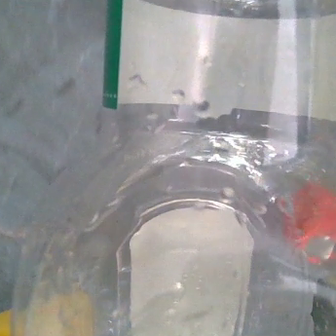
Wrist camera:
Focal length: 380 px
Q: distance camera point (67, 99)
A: 0.178 metres
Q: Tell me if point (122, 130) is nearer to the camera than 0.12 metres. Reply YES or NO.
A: NO
